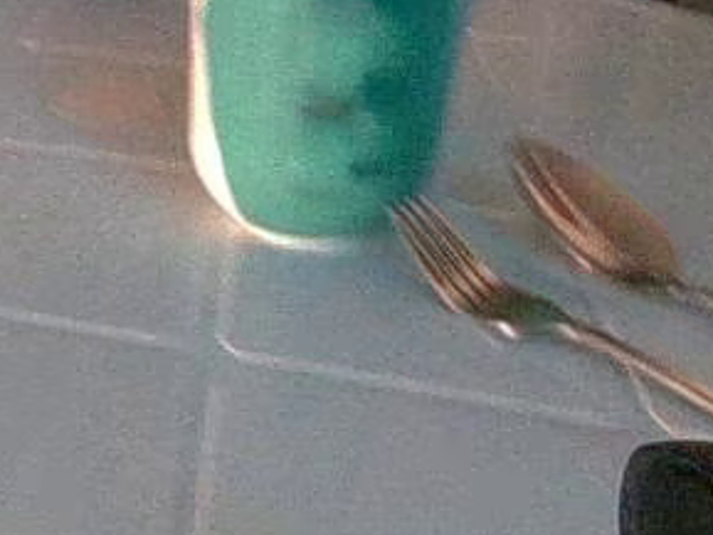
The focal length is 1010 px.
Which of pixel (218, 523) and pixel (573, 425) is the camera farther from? Pixel (573, 425)
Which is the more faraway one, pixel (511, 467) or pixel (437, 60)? Pixel (437, 60)
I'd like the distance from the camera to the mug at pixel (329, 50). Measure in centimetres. Roughly 26.3 cm
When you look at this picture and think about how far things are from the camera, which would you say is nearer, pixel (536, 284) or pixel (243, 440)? Pixel (243, 440)
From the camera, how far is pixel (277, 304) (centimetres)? Roughly 27.9 cm
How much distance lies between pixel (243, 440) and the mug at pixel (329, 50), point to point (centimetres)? Roughly 10.2 cm
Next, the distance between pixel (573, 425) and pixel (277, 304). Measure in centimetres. Roughly 8.5 cm
